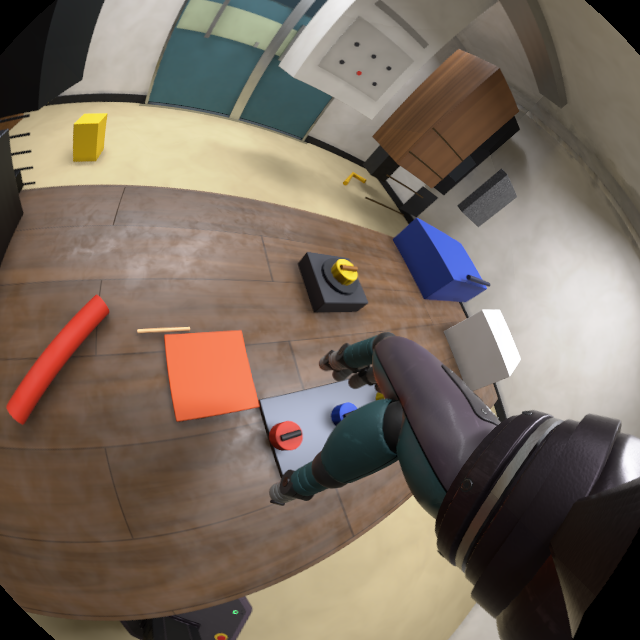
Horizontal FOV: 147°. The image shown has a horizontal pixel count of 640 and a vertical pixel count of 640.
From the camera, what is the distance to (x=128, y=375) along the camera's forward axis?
27.4cm

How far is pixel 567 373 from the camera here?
187.1 cm

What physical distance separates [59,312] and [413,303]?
2.946ft

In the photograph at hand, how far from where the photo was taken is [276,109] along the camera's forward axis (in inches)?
96.46

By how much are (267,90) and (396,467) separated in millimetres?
3696

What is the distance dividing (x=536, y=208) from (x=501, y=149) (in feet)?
3.291

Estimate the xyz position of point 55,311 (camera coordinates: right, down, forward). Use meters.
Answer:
(-0.406, -0.013, 0.229)

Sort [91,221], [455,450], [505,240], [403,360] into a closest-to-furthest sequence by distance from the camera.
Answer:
[455,450], [403,360], [91,221], [505,240]

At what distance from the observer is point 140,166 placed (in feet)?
4.328

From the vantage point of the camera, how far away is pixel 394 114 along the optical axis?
1974mm

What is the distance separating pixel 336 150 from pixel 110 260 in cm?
415.5

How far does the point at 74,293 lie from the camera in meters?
0.259

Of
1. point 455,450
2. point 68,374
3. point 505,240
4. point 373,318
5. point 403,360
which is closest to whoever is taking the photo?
point 455,450

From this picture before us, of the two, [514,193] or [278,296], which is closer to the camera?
[278,296]

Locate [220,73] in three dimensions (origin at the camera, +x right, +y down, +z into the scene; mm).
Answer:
(-1155, -2861, 1719)

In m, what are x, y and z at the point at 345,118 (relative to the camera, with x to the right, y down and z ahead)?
(0.386, -3.051, 2.917)

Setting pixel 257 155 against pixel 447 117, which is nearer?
pixel 447 117

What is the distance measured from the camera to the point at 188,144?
1.721 m

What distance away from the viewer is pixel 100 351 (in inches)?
10.22

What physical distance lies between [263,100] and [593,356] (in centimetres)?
506.2

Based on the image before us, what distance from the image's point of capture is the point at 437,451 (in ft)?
0.210

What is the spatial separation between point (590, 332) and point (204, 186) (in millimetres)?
4136

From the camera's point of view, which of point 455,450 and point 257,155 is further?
point 257,155
